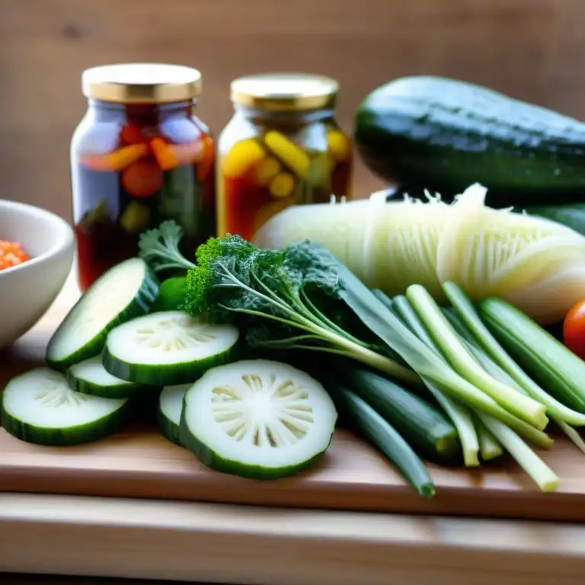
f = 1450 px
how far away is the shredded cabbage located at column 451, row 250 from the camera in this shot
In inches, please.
about 33 in
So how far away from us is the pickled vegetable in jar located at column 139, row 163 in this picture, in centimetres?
about 84 cm
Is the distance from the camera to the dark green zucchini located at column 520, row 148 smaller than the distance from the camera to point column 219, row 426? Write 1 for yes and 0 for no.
0
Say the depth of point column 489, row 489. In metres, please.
about 0.68 m
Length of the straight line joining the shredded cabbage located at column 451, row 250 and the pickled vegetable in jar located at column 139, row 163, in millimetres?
about 188 mm
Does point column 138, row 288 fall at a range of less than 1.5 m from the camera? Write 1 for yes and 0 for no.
1
